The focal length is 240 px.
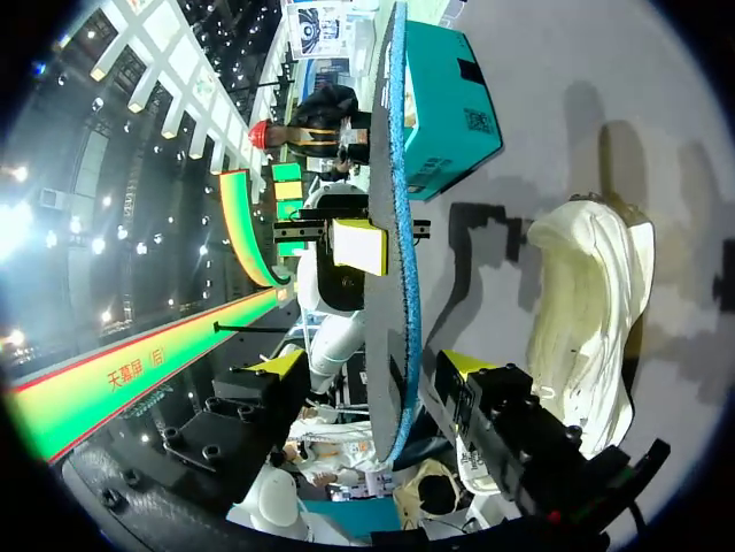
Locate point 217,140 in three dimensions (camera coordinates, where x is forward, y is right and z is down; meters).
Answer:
(5.546, -4.670, -3.726)

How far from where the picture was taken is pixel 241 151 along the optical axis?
6.677 m

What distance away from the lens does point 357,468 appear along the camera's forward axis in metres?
0.975

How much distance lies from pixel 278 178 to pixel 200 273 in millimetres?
3750

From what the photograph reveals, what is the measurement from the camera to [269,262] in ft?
23.799

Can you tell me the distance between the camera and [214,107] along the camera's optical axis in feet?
16.198

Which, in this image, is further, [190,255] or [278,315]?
[278,315]

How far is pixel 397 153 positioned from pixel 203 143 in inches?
303.16

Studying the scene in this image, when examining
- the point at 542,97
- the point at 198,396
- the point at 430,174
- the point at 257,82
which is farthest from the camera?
the point at 257,82

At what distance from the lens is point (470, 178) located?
1.354ft

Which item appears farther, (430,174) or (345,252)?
(430,174)

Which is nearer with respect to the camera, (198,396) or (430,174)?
(430,174)

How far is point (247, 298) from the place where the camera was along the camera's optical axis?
6.903 metres

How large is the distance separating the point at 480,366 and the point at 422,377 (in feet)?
2.289

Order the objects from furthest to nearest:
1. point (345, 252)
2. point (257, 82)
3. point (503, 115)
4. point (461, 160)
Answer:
1. point (257, 82)
2. point (461, 160)
3. point (503, 115)
4. point (345, 252)

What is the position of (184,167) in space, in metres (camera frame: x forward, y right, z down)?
(4.550, -4.901, -2.532)

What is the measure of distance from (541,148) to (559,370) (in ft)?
0.842

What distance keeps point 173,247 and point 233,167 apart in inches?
131.66

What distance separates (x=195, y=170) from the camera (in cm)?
500.7

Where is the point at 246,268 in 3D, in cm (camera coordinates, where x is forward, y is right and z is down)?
(700.5, -400.9, 12.0)

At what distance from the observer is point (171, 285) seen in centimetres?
449.7

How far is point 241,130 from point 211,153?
160.6 cm

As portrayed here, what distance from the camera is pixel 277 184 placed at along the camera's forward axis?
22.866 feet
